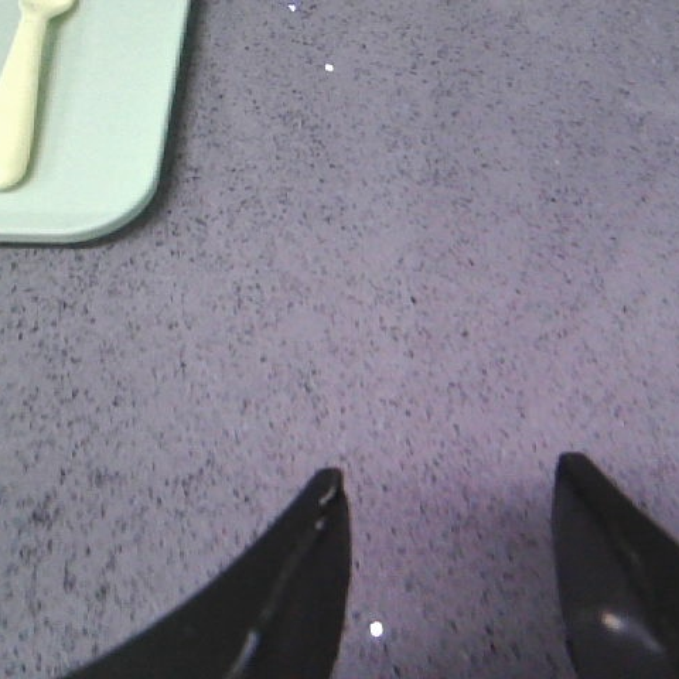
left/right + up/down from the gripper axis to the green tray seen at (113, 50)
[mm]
Shift 167 millimetres to the left and 75 millimetres up.
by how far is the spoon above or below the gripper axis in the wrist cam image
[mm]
You need 62 millimetres up.
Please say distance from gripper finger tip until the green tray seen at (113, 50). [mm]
326 millimetres, roughly.
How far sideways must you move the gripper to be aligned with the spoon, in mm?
Estimate: 203 millimetres to the left.
